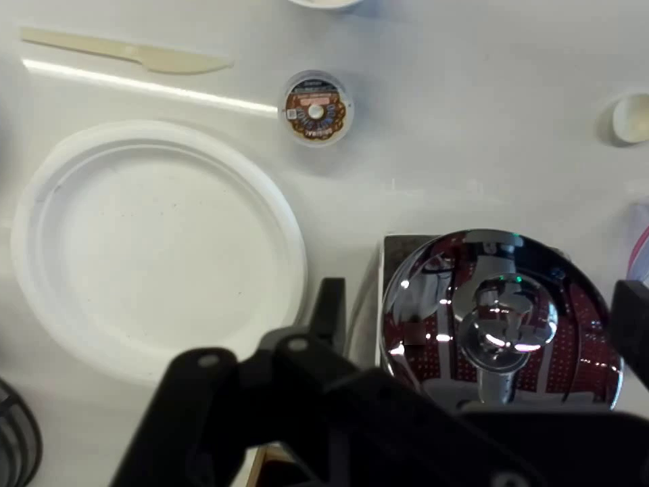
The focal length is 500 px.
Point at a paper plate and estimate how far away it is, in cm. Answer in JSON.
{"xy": [159, 245], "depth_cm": 40.0}
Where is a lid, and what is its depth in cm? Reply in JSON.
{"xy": [495, 313], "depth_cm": 26.4}
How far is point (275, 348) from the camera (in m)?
0.114
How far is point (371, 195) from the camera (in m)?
0.396
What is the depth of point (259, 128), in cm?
37.8
